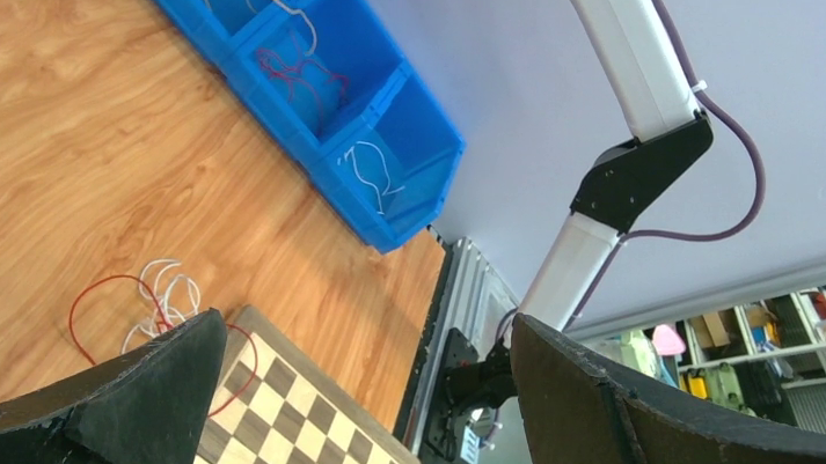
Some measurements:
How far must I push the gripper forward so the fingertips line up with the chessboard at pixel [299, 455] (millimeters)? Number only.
74
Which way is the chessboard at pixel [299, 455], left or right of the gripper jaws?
left
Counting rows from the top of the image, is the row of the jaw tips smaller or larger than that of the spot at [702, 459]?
smaller
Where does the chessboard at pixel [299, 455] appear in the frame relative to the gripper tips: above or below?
below
